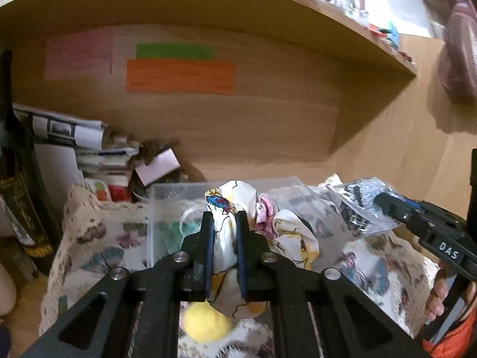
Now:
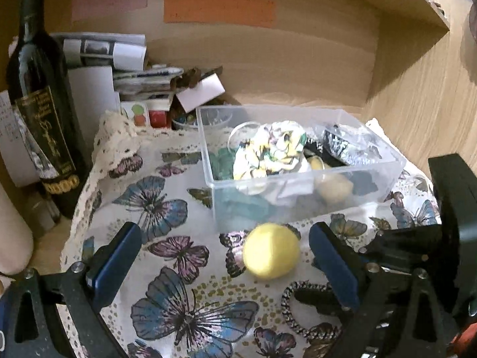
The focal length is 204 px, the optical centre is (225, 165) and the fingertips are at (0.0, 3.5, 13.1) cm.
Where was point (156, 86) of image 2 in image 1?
[114, 167]
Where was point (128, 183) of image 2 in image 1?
[94, 251]
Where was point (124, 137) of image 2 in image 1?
[89, 209]
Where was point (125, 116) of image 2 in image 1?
[89, 190]
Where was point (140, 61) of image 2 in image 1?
[99, 143]
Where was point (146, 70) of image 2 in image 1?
[105, 149]
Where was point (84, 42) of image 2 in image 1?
[49, 121]
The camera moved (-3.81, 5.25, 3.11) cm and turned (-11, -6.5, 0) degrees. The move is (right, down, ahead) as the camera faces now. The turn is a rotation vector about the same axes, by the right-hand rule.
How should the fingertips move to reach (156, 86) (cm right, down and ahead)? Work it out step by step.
In image 1: (114, 167)
Lens distortion: too large to triangulate
Estimated depth ≈ 24.6 cm
Right of the camera ≈ -9.1 cm
Down from the camera ≈ -10.5 cm
Offset = (right, down, depth) - fingertips = (-9.1, -10.5, 24.6) - (0.0, 3.5, 13.1) = (-9.1, -14.0, 11.5) cm
Would the fingertips close on that exact spot? no
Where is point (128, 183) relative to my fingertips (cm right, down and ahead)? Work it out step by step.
In image 1: (94, 251)
Lens distortion: too large to triangulate
Estimated depth ≈ 24.0 cm
Right of the camera ≈ -12.3 cm
Down from the camera ≈ 2.3 cm
Offset = (right, down, depth) - fingertips = (-12.3, 2.3, 24.0) - (0.0, 3.5, 13.1) = (-12.3, -1.2, 10.9) cm
Would the fingertips close on that exact spot? no
